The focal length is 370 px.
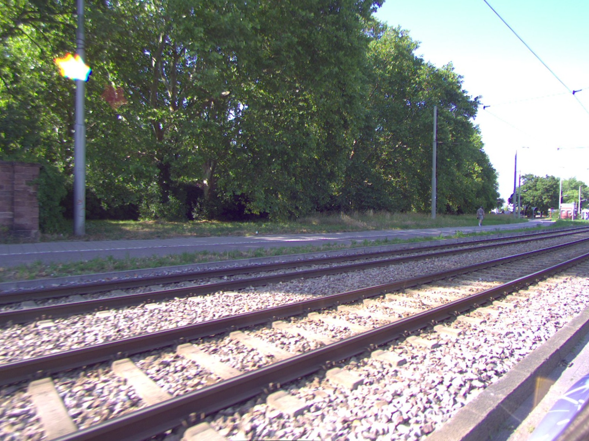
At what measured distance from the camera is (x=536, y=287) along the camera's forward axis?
7016 millimetres

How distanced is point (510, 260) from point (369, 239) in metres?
4.71

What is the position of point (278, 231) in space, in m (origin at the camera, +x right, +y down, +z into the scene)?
(-0.74, 0.50, 17.20)

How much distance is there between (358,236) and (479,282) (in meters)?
8.61

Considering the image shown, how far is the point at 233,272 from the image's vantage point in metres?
7.98

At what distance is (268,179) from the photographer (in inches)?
862

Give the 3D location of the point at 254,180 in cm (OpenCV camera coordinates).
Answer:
(-249, -240, 2281)

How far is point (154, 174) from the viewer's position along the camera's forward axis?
54.9 feet

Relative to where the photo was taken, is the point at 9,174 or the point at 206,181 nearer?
the point at 9,174

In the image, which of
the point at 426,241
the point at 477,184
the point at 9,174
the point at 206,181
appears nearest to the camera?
the point at 9,174

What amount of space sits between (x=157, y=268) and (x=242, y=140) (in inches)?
619

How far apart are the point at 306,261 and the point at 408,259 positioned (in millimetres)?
2895

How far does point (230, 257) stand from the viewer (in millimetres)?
9458

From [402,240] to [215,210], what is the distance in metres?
17.0

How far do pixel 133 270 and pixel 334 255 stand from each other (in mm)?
5283

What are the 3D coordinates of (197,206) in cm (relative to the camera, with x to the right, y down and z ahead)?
(-890, -124, 3312)

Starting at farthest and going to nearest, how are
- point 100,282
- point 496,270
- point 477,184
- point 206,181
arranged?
point 477,184, point 206,181, point 496,270, point 100,282

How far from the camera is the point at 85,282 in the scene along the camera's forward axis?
6.75 m

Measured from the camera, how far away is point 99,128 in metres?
16.1

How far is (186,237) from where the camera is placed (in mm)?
13467

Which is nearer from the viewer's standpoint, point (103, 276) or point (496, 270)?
point (103, 276)

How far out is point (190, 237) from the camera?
44.5 feet

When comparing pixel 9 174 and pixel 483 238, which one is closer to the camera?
pixel 9 174
